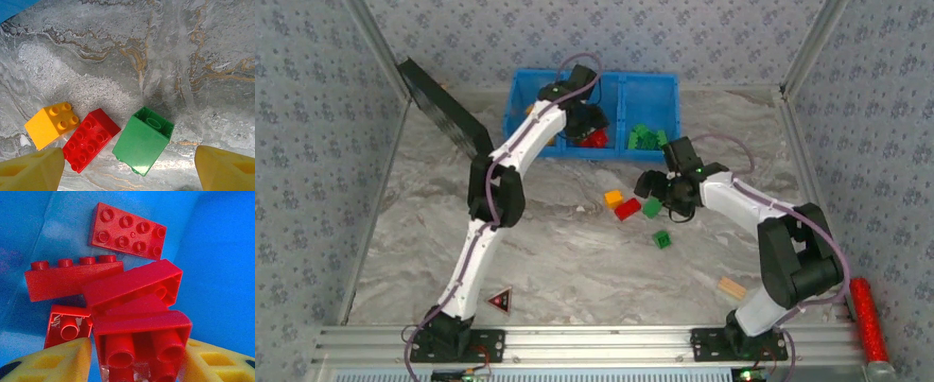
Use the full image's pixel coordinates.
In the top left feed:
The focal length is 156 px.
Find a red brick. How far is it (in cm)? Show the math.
Location: (89, 139)
Opposite edges: (76, 129), (99, 151)
Apparent span = sqrt((99 - 76)^2 + (151 - 129)^2) = 32 px
Actual span ≈ 3.1 cm
Depth = focal length * actual span / apparent span = 156 * 3.1 / 32 = 15.1 cm
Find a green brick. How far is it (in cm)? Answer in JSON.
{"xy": [143, 143], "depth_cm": 11.3}
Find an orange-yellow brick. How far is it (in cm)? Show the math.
Location: (51, 125)
Opposite edges: (42, 108), (59, 136)
Apparent span = sqrt((59 - 42)^2 + (136 - 108)^2) = 33 px
Actual span ≈ 3.1 cm
Depth = focal length * actual span / apparent span = 156 * 3.1 / 33 = 14.7 cm
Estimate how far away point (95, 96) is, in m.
0.160
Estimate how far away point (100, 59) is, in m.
0.152
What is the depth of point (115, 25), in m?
0.140
